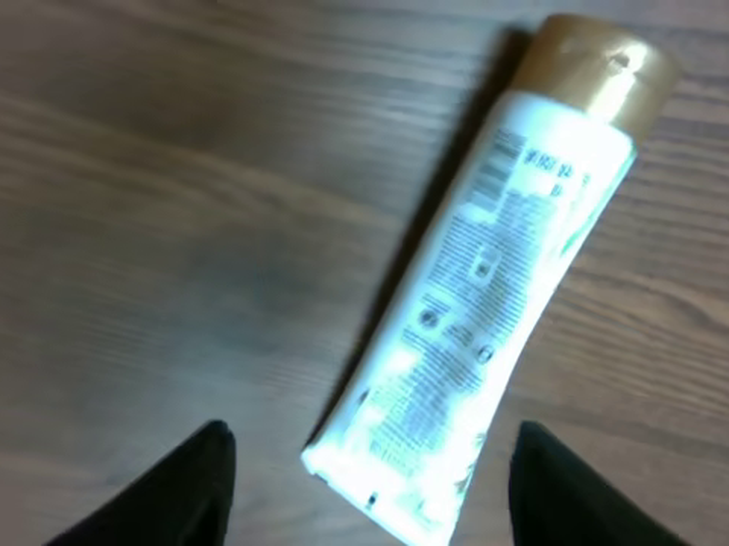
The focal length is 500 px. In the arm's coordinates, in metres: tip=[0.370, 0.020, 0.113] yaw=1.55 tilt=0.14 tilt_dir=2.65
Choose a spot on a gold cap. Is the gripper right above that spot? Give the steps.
Gold cap: at (591, 67)
Spot straight below the gripper: (344, 260)
Gap right in the picture ≈ 0.072 m
Gap up in the picture ≈ 0.075 m
Picture right, in the arm's axes = (cos(yaw), sin(yaw)) = (cos(1.55), sin(1.55)) = (0.021, 1.000)
Picture up, in the arm's axes = (-sin(yaw), cos(yaw)) = (-1.000, 0.021)
Move = gap right × picture right + gap up × picture up = 0.072 × (0.021, 1.000) + 0.075 × (-1.000, 0.021) = (-0.073, 0.074) m
Target = tip + move = (0.370, 0.020) + (-0.073, 0.074) = (0.297, 0.094) m
Distance to move = √((-0.073)² + 0.074²) = 0.104 m
Lined up (within 0.02 m)? 0.104 ≥ 0.02, so no
